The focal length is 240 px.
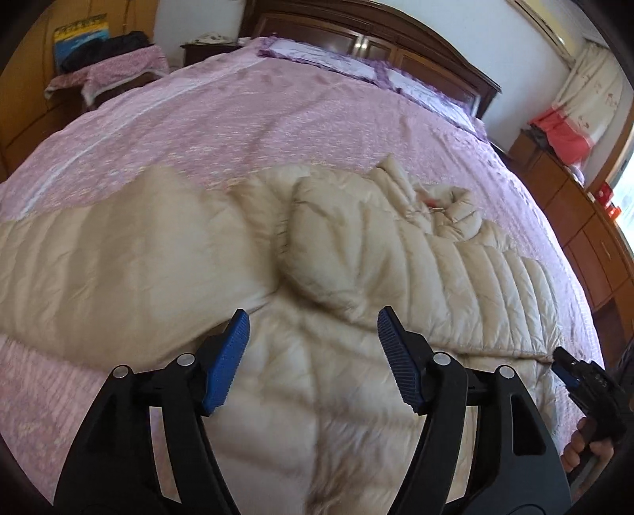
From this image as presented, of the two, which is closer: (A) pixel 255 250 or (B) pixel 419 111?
(A) pixel 255 250

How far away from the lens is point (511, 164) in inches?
59.71

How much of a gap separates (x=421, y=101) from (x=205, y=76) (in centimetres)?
118.0

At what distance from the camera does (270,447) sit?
0.100 metres

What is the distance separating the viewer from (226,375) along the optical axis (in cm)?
7.6

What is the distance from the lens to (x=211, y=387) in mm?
63

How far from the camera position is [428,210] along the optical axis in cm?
28.9

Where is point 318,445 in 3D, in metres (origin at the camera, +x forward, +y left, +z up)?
(0.107, -0.003, -0.112)

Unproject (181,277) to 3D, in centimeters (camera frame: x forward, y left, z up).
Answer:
(12.7, 7.7, -1.4)

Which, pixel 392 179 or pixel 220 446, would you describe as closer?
pixel 220 446

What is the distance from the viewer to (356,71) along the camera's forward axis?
106.9 centimetres

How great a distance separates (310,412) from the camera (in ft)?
0.390

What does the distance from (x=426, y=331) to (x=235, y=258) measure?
155 millimetres

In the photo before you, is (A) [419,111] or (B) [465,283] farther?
(A) [419,111]

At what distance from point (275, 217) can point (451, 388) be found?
0.558 ft

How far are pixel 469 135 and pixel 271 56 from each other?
4.059ft

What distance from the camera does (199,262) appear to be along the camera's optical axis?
138mm

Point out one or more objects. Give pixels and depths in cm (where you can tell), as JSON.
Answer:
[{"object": "pink floral bedspread", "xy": [277, 127], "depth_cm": 38.7}, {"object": "dark wooden headboard", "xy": [396, 44]}]
